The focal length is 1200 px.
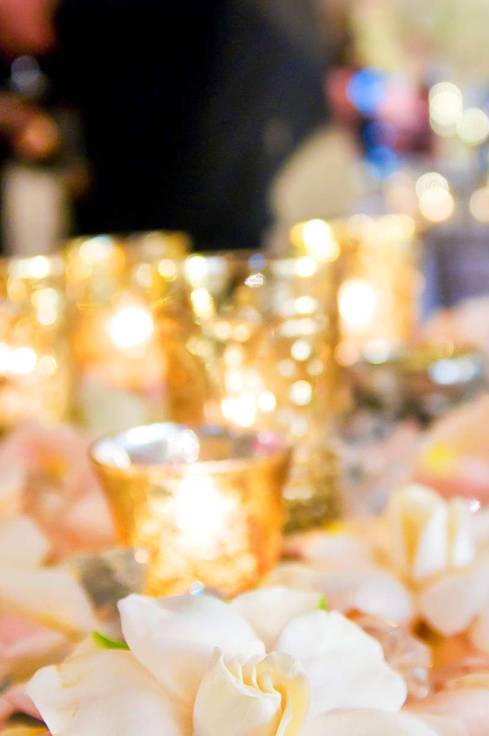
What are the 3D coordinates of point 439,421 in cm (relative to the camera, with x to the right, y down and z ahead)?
(11, 3, 66)

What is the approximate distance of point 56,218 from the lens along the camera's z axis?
6.25 meters

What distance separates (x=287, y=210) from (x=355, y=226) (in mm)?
1140

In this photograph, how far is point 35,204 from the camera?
6.99m

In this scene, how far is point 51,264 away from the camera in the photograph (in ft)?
2.49

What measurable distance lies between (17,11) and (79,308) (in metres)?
1.94

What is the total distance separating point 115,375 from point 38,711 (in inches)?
24.6

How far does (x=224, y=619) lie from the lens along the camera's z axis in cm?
30

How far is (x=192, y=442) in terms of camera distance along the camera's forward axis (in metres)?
0.50

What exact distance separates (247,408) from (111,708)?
0.30 meters

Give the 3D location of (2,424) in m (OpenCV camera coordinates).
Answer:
(-0.15, 0.03, 0.74)

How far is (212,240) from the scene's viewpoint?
2074 millimetres

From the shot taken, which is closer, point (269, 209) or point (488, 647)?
point (488, 647)

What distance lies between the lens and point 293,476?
567mm

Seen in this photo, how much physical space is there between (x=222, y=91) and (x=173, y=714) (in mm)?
1755

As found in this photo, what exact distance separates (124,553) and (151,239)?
1.73 ft

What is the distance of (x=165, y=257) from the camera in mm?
665

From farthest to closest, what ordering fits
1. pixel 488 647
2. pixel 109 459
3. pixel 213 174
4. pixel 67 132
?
1. pixel 67 132
2. pixel 213 174
3. pixel 109 459
4. pixel 488 647

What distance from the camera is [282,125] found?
2.05m

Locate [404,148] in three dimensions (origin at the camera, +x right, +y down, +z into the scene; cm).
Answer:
(66, -90, 490)

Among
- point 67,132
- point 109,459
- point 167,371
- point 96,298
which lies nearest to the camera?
point 109,459

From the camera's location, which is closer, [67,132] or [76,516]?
[76,516]

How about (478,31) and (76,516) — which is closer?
(76,516)
